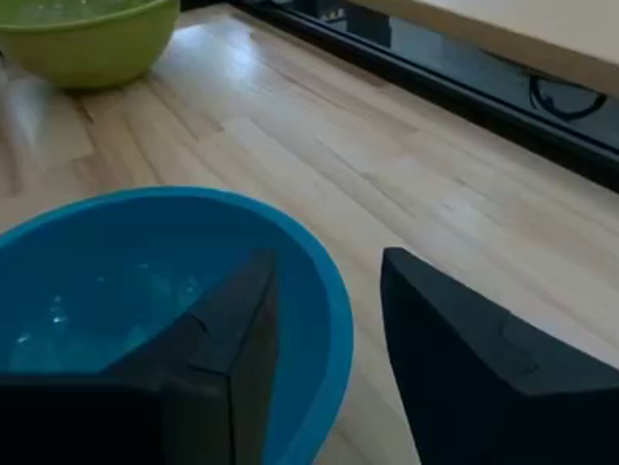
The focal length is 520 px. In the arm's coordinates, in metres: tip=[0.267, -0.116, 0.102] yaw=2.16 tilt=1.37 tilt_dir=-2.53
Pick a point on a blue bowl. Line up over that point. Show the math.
Blue bowl: pixel (132, 249)
Spot straight below the gripper: (332, 422)
Gap right in the image ~ -0.081 m
Gap up in the image ~ 0.094 m
Image right, in the arm's axes = (cos(yaw), sin(yaw)) = (cos(2.16), sin(2.16)) = (-0.556, 0.831)
Image up, in the arm's axes = (-sin(yaw), cos(yaw)) = (-0.831, -0.556)
Move = gap right * image right + gap up * image up = -0.081 * (-0.556, 0.831) + 0.094 * (-0.831, -0.556) = (-0.033, -0.120) m
New position = tip + move = (0.267, -0.116) + (-0.033, -0.120) = (0.234, -0.236) m
Length of the move = sqrt((-0.033)**2 + (-0.120)**2) = 0.124 m
Lined up to begin with (within 0.02 m)? 0.124 >= 0.02, so no
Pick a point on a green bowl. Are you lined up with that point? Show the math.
Green bowl: pixel (81, 26)
Spot straight below the gripper: (332, 422)
Gap right in the image ~ -0.177 m
Gap up in the image ~ 0.341 m
Image right, in the arm's axes = (cos(yaw), sin(yaw)) = (cos(2.16), sin(2.16)) = (-0.556, 0.831)
Image up, in the arm's axes = (-sin(yaw), cos(yaw)) = (-0.831, -0.556)
Move = gap right * image right + gap up * image up = -0.177 * (-0.556, 0.831) + 0.341 * (-0.831, -0.556) = (-0.185, -0.337) m
New position = tip + move = (0.267, -0.116) + (-0.185, -0.337) = (0.082, -0.453) m
Length of the move = sqrt((-0.185)**2 + (-0.337)**2) = 0.384 m
Lined up (within 0.02 m)? 0.384 >= 0.02, so no
